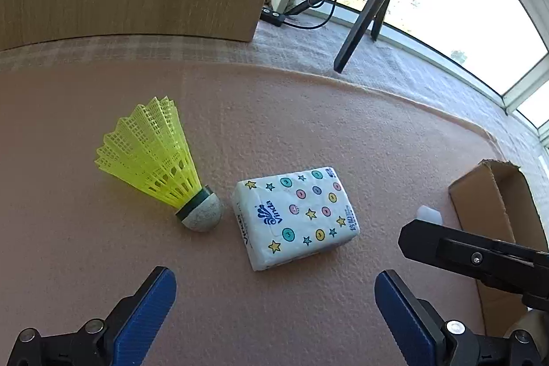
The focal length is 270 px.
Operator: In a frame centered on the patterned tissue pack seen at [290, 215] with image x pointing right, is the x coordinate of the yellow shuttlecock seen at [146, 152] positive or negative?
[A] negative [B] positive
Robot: [A] negative
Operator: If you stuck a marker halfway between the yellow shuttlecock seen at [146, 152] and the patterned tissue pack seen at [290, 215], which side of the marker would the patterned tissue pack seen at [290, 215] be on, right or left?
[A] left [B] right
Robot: [B] right
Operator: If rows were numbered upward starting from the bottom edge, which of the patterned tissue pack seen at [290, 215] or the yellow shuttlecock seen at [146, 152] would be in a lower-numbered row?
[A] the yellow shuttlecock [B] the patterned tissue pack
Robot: [B] the patterned tissue pack
